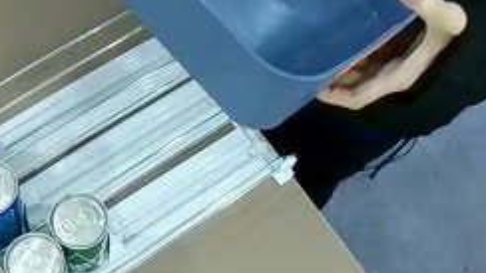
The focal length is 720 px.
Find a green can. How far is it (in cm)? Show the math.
Location: (78, 218)
Endpoints: (54, 235), (108, 235)
Size in pixels = 108 - 54 = 54 px
Real size ≈ 4.6 cm
Depth = focal length × real size / size in pixels = 720 × 4.6 / 54 = 61.3 cm
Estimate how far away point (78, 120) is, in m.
0.785
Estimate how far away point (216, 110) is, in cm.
81.2
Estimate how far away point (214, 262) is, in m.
0.761
